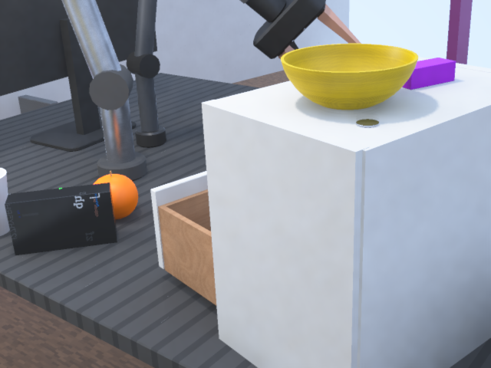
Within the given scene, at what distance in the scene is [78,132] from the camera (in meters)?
1.565

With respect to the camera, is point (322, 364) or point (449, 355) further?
point (449, 355)

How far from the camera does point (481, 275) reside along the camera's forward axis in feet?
2.378

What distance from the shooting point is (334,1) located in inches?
239.38

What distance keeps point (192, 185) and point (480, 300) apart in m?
0.412

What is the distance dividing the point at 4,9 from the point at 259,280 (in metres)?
0.950

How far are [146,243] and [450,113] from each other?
583 millimetres

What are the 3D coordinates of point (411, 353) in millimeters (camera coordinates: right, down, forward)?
(172, 176, 675)

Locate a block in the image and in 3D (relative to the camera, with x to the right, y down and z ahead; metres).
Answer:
(431, 73), at (0.202, -0.120, 0.707)

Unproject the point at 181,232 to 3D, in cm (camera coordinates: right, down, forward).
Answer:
(-8.5, 6.5, 86.6)

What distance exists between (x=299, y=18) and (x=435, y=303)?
67.4 cm

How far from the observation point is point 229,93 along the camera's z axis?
1.892 m

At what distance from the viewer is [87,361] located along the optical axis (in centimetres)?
215.1

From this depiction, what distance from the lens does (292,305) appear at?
2.177 ft

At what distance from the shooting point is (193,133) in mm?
1566

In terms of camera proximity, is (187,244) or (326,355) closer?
(326,355)

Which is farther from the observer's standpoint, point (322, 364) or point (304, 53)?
point (304, 53)

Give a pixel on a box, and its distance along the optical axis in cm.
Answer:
[61, 218], 102.4 cm

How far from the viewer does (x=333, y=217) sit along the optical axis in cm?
57.6
